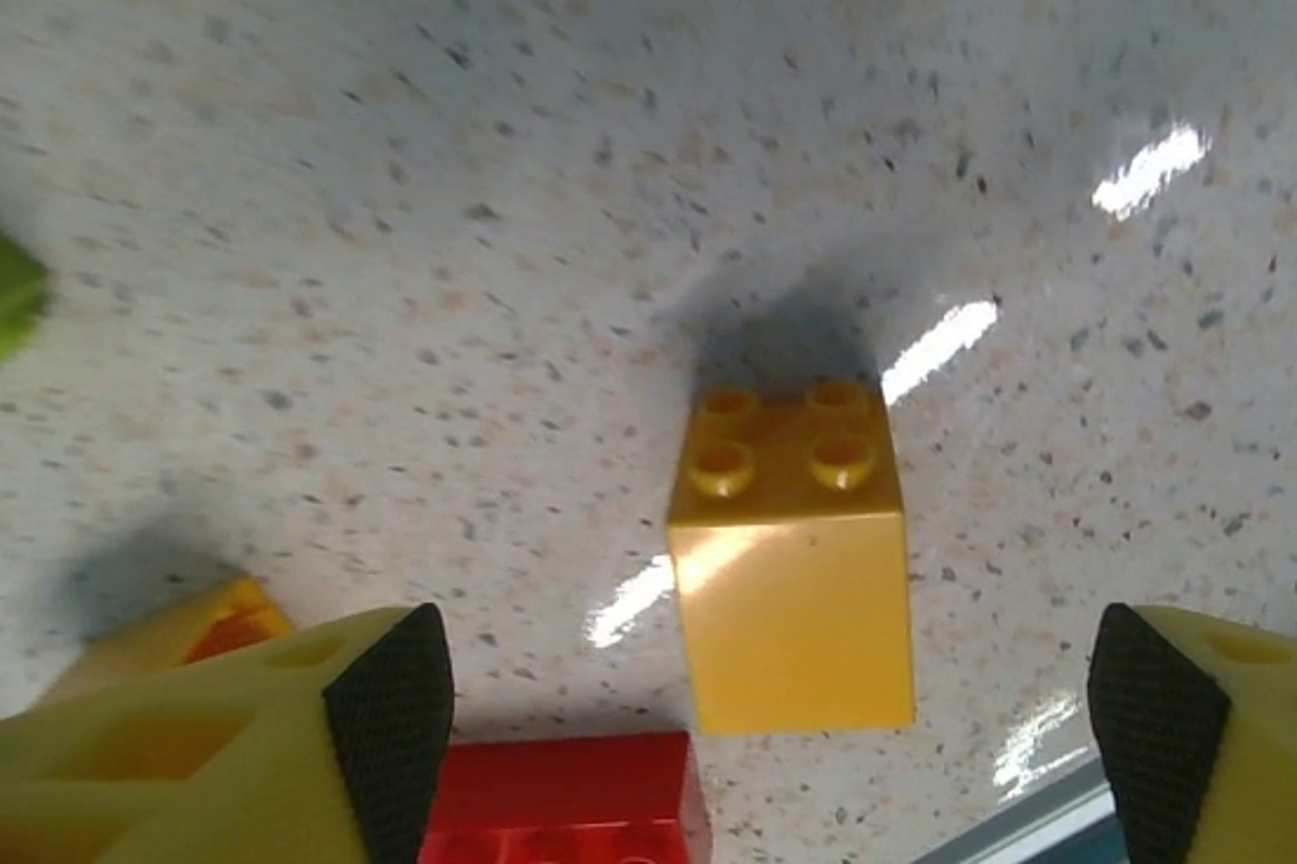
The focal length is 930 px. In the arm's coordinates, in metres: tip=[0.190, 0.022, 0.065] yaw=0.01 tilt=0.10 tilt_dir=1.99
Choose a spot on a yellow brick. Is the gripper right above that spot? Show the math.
Yellow brick: at (794, 561)
Spot straight below the gripper: (778, 486)
Gap right in the picture ≈ 0.002 m
Gap up in the picture ≈ -0.008 m
Picture right, in the arm's axes = (cos(yaw), sin(yaw)) = (cos(0.01), sin(0.01)) = (1.000, 0.010)
Picture up, in the arm's axes = (-sin(yaw), cos(yaw)) = (-0.010, 1.000)
Move = gap right * picture right + gap up * picture up = 0.002 * (1.000, 0.010) + (-0.008) * (-0.010, 1.000) = (0.002, -0.008) m
Target = tip + move = (0.190, 0.022) + (0.002, -0.008) = (0.192, 0.014) m
Length of the move = sqrt(0.002^2 + (-0.008)^2) = 0.008 m
Lined up (within 0.02 m)? 0.008 < 0.02, so yes
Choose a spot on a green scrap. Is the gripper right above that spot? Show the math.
Green scrap: at (12, 290)
Spot straight below the gripper: (778, 486)
Gap right in the picture ≈ -0.119 m
Gap up in the picture ≈ 0.020 m
Picture right, in the arm's axes = (cos(yaw), sin(yaw)) = (cos(0.01), sin(0.01)) = (1.000, 0.010)
Picture up, in the arm's axes = (-sin(yaw), cos(yaw)) = (-0.010, 1.000)
Move = gap right * picture right + gap up * picture up = -0.119 * (1.000, 0.010) + 0.020 * (-0.010, 1.000) = (-0.119, 0.019) m
Target = tip + move = (0.190, 0.022) + (-0.119, 0.019) = (0.071, 0.041) m
Length of the move = sqrt((-0.119)^2 + 0.019^2) = 0.121 m
Lined up (within 0.02 m)? 0.121 >= 0.02, so no
